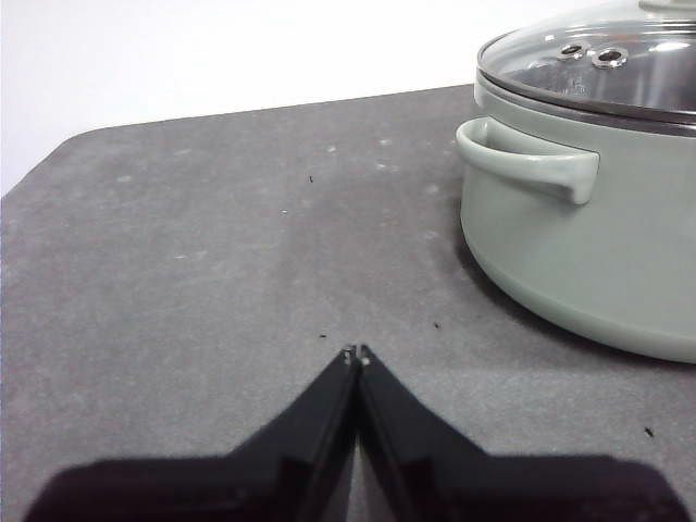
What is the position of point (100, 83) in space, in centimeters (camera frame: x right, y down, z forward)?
(-36.0, -25.2, 70.0)

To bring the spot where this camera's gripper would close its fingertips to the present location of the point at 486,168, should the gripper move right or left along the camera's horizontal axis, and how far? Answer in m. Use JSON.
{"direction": "right", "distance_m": 0.060}

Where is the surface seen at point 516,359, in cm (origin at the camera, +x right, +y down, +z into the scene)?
(9.1, 5.6, 28.3)

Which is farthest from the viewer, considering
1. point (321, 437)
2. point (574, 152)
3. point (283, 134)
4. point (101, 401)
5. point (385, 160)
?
point (283, 134)

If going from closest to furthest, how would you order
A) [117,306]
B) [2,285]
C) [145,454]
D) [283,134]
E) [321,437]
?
[321,437]
[145,454]
[117,306]
[2,285]
[283,134]

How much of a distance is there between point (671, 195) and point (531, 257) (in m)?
0.073

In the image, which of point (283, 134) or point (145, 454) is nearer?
point (145, 454)

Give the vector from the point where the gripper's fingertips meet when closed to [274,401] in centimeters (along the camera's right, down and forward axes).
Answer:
(-4.5, 5.1, 14.2)

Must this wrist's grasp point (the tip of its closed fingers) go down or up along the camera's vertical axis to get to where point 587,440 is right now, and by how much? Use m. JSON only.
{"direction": "down", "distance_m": 0.059}

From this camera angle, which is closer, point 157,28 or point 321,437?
point 321,437

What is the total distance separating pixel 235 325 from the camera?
33.1 cm

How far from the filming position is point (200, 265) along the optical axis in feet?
1.299

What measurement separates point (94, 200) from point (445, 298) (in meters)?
0.395

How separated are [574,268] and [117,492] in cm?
23.8

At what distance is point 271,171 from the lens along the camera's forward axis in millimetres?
545

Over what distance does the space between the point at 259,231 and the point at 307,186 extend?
91 millimetres

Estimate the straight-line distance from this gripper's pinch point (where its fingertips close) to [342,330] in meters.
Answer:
0.186

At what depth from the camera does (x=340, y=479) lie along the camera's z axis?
102 millimetres

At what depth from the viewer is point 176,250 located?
419 mm

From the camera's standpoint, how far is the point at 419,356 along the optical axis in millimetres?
293

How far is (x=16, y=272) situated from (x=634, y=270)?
0.449m

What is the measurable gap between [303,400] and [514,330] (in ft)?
0.761

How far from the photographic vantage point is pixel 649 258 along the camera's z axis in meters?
0.222

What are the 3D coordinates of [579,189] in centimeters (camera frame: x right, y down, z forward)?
(10.0, -3.2, 22.2)

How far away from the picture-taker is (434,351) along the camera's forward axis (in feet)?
0.966

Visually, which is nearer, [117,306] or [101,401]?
[101,401]

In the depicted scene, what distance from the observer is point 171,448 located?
0.836 ft
